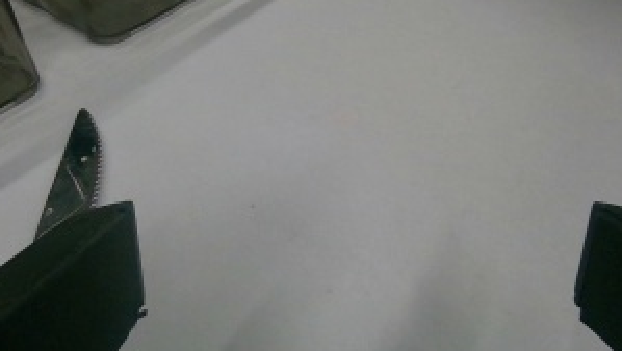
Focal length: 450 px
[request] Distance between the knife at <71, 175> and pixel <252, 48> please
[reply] 10.0 centimetres
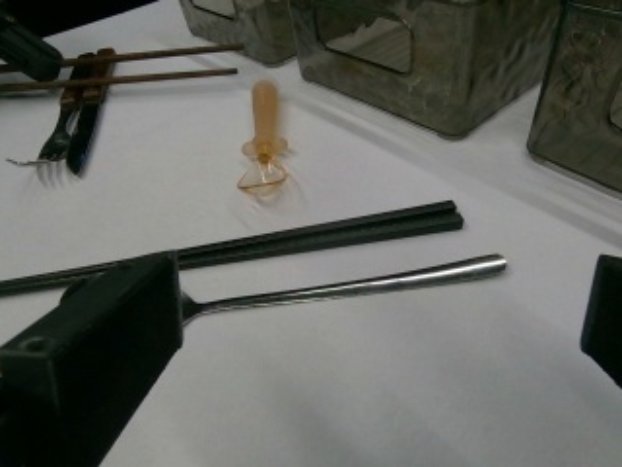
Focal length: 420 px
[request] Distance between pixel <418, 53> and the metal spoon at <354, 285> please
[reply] 13.4 centimetres
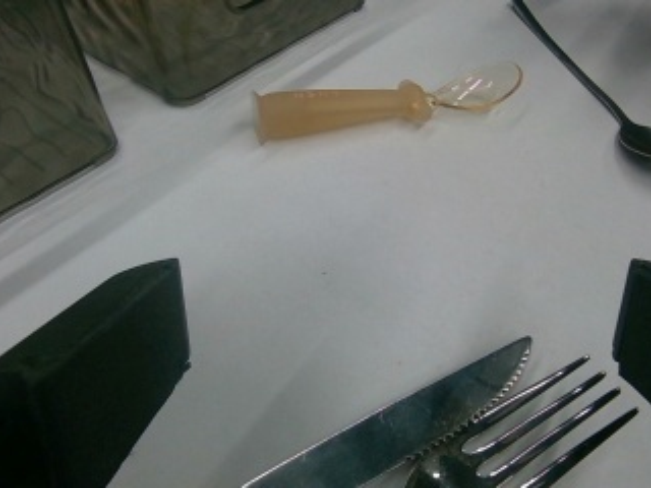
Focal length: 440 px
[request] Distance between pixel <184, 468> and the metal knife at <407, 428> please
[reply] 5.9 centimetres
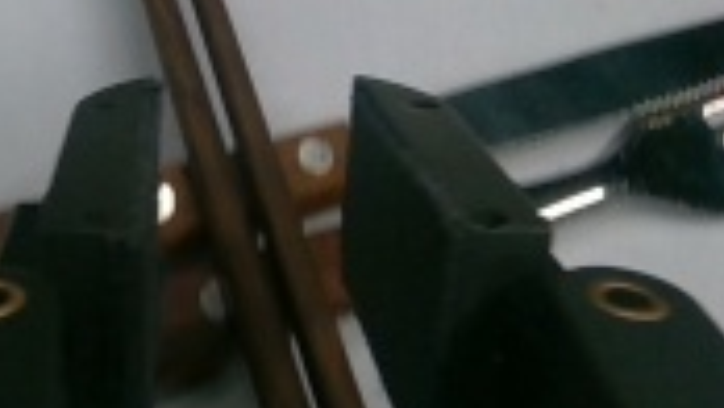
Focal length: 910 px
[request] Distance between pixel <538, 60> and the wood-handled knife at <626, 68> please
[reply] 1.5 centimetres
